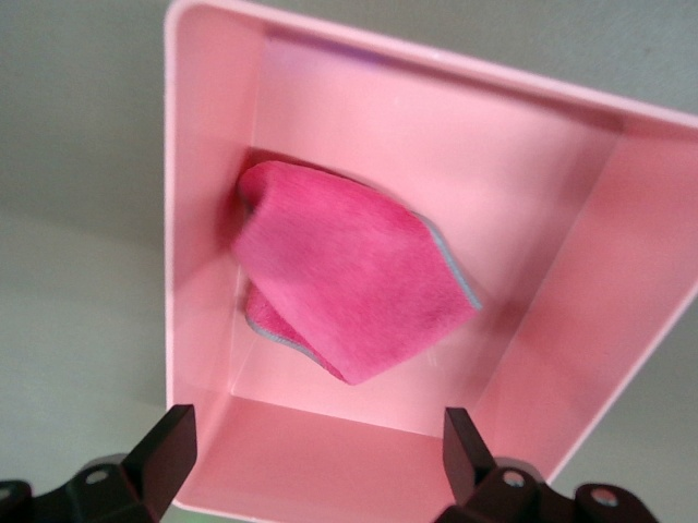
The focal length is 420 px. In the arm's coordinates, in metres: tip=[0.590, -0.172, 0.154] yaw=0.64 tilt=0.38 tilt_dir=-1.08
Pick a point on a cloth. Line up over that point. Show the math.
Cloth: at (349, 278)
Where the gripper would land: (343, 263)
Error right in the image ≈ 0.004 m
Error up in the image ≈ -0.012 m
Image right, in the arm's axes = (cos(yaw), sin(yaw)) = (cos(0.64), sin(0.64)) = (0.802, 0.597)
Image up, in the arm's axes = (-sin(yaw), cos(yaw)) = (-0.597, 0.802)
Move = error right × image right + error up × image up = 0.004 × (0.802, 0.597) + (-0.012) × (-0.597, 0.802) = (0.010, -0.007) m
Goal = tip + move = (0.590, -0.172) + (0.010, -0.007) = (0.600, -0.179) m
Length of the move = √(0.010² + (-0.007)²) = 0.012 m
Already lined up (within 0.02 m)? 0.012 < 0.02, so yes
